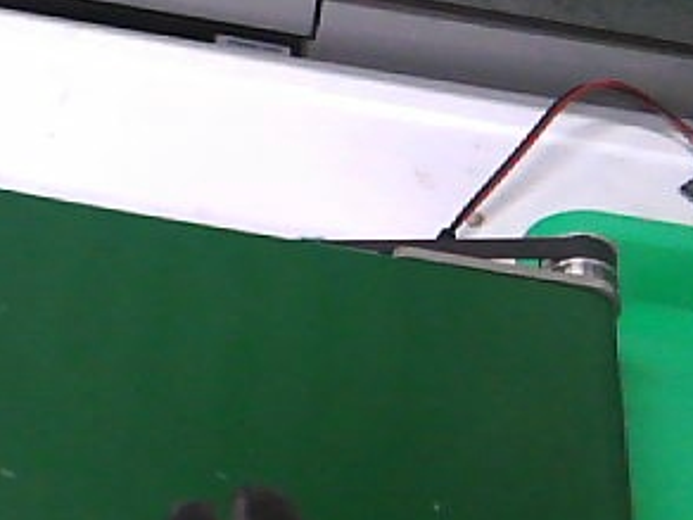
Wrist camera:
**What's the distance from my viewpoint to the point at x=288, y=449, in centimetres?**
That's 35.3 centimetres.

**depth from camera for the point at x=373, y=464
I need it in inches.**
Depth: 14.0 inches.

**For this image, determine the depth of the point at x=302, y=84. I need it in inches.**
22.4 inches from the camera.

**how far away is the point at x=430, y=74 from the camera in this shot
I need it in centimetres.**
Looks like 58.9 centimetres.

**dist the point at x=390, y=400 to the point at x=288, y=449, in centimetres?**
Best guess: 3.8 centimetres.

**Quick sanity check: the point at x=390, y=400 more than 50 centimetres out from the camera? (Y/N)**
N

